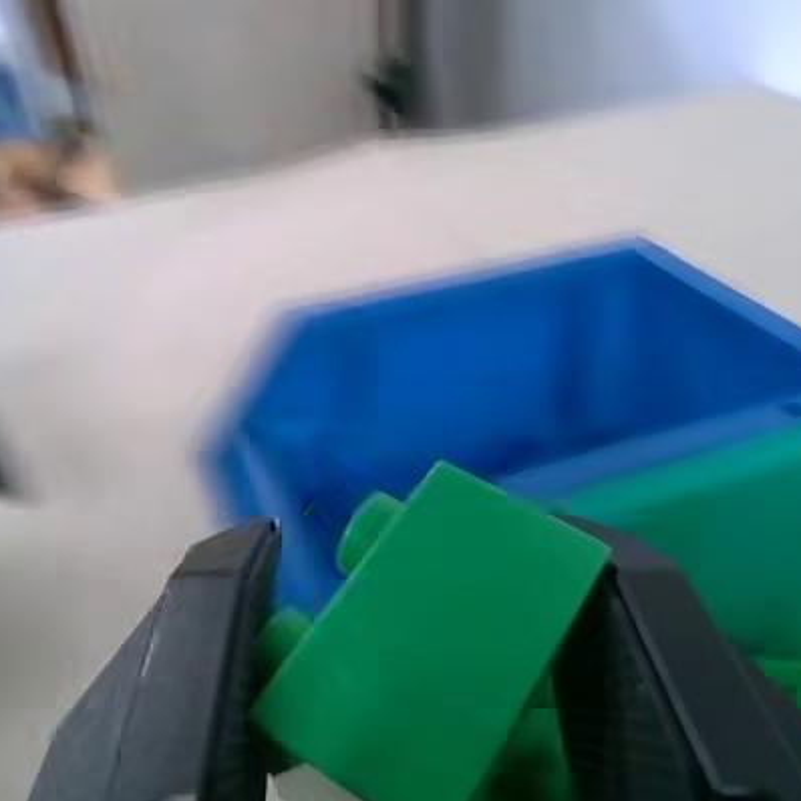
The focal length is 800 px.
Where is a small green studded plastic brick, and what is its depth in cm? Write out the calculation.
Position in the image: (427, 649)
Edges: (320, 614), (515, 725)
Apparent size = √((515 - 320)² + (725 - 614)²) = 224 px
True size ≈ 2.0 cm
Distance = focal length · true size / apparent size = 800 · 2.0 / 224 = 7.1 cm
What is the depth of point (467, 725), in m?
0.071
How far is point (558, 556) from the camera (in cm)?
7.7
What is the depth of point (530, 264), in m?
0.281
